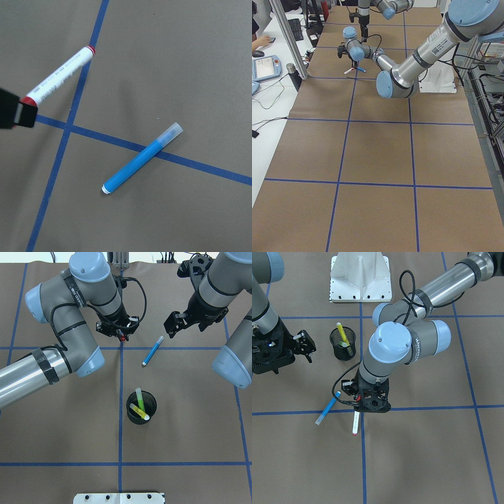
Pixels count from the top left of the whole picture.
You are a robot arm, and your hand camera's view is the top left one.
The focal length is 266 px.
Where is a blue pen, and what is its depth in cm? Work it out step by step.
Pixel: (140, 159)
Edge pixels: (102, 192), (180, 125)
Size in the image = √((180 − 102)² + (192 − 125)²) = 103 px
Physical size ≈ 13.4 cm
Depth = focal length × physical size ÷ size in the image = 266 × 13.4 ÷ 103 = 34.6 cm
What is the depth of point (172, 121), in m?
0.360
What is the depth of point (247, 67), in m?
0.355
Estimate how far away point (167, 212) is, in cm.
35.0
